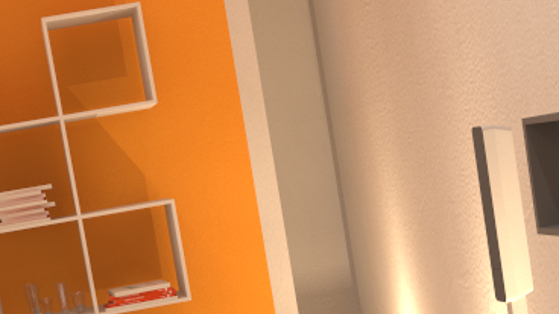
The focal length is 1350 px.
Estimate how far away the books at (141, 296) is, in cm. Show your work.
Opposite edges: (106, 303), (177, 290)
Real size ≈ 29.7 cm
Size in the image = √((177 − 106)² + (303 − 290)²) = 72 px
Distance = focal length × real size ÷ size in the image = 1350 × 29.7 ÷ 72 = 556.9 cm
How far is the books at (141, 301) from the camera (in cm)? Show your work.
Opposite edges: (106, 306), (177, 292)
Real size ≈ 30.0 cm
Size in the image = √((177 − 106)² + (306 − 292)²) = 72 px
Distance = focal length × real size ÷ size in the image = 1350 × 30.0 ÷ 72 = 562.5 cm
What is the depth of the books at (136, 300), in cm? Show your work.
Opposite edges: (106, 304), (175, 292)
Real size ≈ 29.2 cm
Size in the image = √((175 − 106)² + (304 − 292)²) = 70 px
Distance = focal length × real size ÷ size in the image = 1350 × 29.2 ÷ 70 = 563.1 cm
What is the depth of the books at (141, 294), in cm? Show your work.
Opposite edges: (106, 303), (176, 291)
Real size ≈ 29.5 cm
Size in the image = √((176 − 106)² + (303 − 291)²) = 71 px
Distance = focal length × real size ÷ size in the image = 1350 × 29.5 ÷ 71 = 560.9 cm
